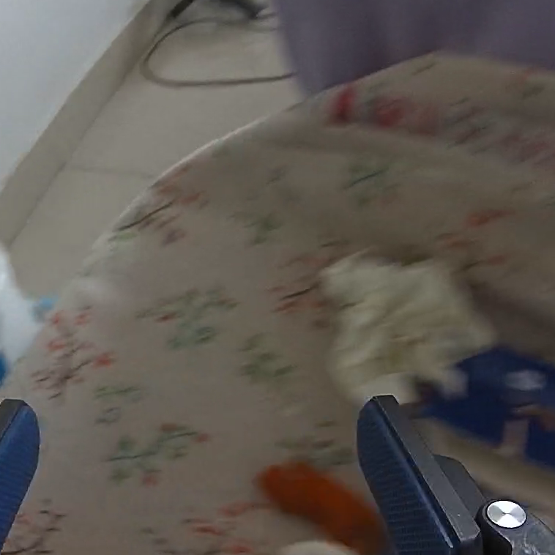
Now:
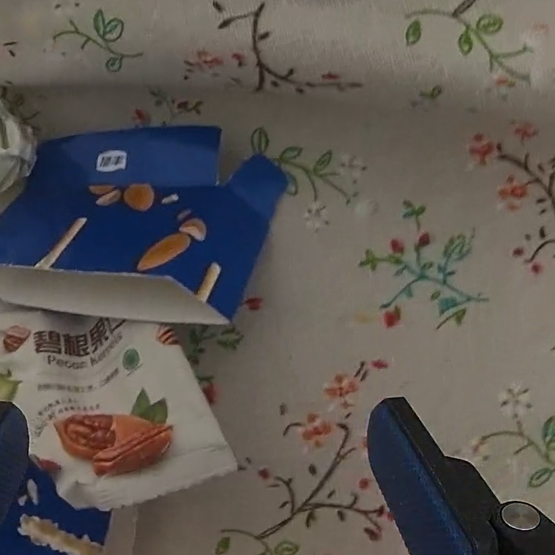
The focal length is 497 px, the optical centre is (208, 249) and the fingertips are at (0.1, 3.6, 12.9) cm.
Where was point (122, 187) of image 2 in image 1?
[541, 404]
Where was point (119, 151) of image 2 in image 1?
[539, 374]
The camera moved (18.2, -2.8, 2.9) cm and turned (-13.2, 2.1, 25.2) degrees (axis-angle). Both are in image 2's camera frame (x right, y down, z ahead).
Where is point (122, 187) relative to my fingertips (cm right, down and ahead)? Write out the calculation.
In image 1: (541, 404)
Lens distortion: too large to triangulate
Depth by eye ≈ 17.7 cm
Right of the camera = (x - centre x) · depth / focal length = (122 - 208) · 17.7 / 497 = -3.1 cm
Down from the camera = (y - centre y) · depth / focal length = (187 - 249) · 17.7 / 497 = -2.2 cm
Offset = (right, down, depth) - fingertips = (-3.1, -2.2, 17.7) - (0.1, 3.6, 12.9) = (-3.2, -5.8, 4.8) cm
If I closed now, would that point be between the fingertips? no
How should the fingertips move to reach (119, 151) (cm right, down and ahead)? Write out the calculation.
In image 1: (539, 374)
Lens distortion: too large to triangulate
Depth by eye ≈ 18.1 cm
Right of the camera = (x - centre x) · depth / focal length = (119 - 208) · 18.1 / 497 = -3.2 cm
Down from the camera = (y - centre y) · depth / focal length = (151 - 249) · 18.1 / 497 = -3.6 cm
Offset = (right, down, depth) - fingertips = (-3.2, -3.6, 18.1) - (0.1, 3.6, 12.9) = (-3.3, -7.2, 5.2) cm
If I closed now, would that point be between the fingertips? no
